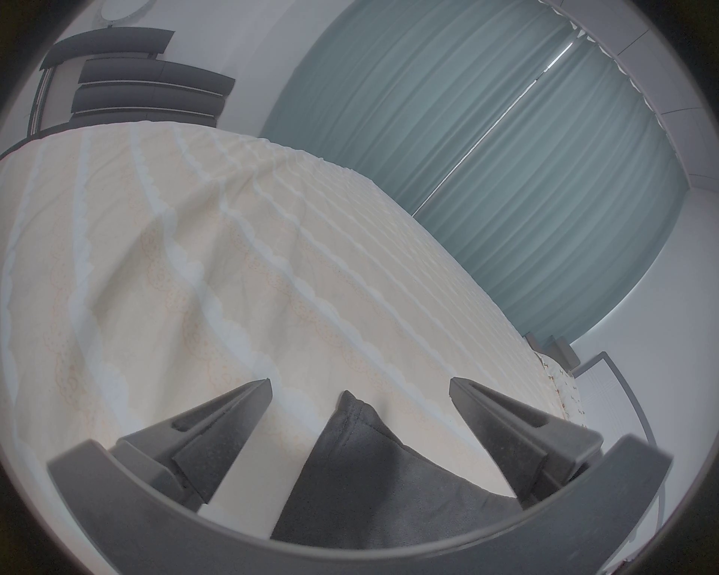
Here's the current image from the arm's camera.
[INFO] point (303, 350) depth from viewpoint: 131 millimetres
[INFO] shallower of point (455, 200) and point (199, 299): Point (199, 299)
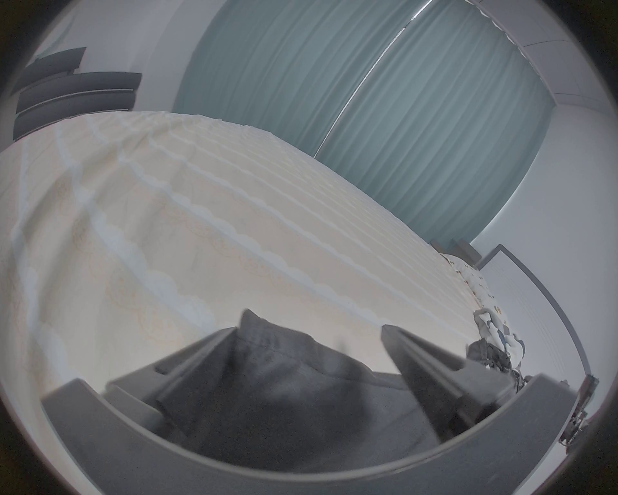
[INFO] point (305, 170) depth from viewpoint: 530 millimetres
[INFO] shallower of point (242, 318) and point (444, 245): Point (242, 318)
